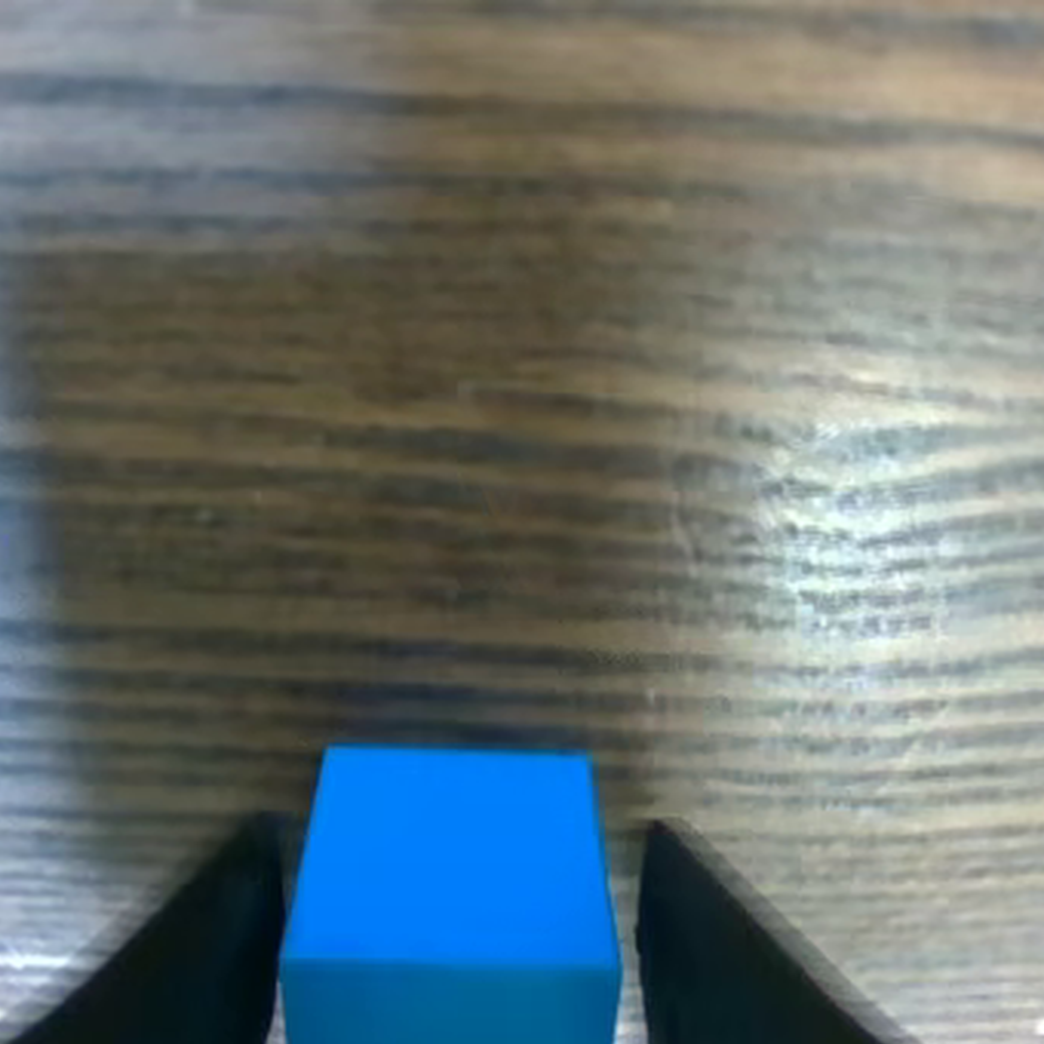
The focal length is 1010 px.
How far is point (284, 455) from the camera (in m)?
0.09
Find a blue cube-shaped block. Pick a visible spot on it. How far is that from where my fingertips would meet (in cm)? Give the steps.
Where the fingertips would meet: pixel (456, 872), depth ≈ 9.9 cm
Blue cube-shaped block: pixel (446, 953), depth ≈ 7.4 cm
Ahead = object depth - fingertip depth = 7.4 - 9.9 = -2.5 cm
Right of the fingertips ≈ -0.1 cm
Down from the fingertips ≈ -0.2 cm
Distance = √(ahead² + right² + down²) = √((-2.5)² + (-0.1)² + (-0.2)²) = 2.5 cm
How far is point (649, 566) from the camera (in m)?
0.09
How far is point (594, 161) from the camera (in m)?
0.08
